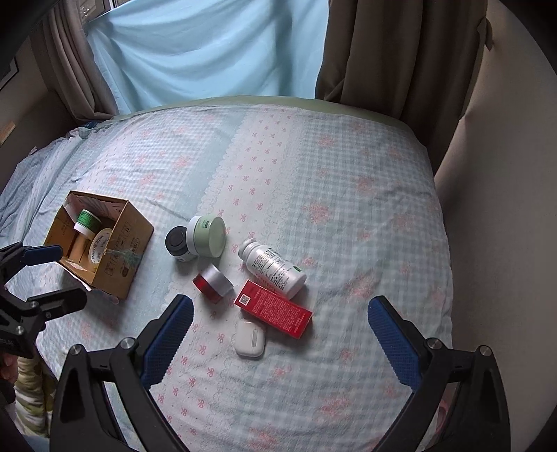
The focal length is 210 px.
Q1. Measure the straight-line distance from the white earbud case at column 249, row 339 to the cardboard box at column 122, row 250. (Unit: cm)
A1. 26.8

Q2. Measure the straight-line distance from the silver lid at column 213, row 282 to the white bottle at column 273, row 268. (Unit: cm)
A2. 9.0

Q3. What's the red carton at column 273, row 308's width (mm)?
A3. 43

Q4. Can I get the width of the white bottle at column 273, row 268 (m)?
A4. 0.043

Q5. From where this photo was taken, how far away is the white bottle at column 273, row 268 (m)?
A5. 0.297

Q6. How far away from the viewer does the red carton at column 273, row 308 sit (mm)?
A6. 278

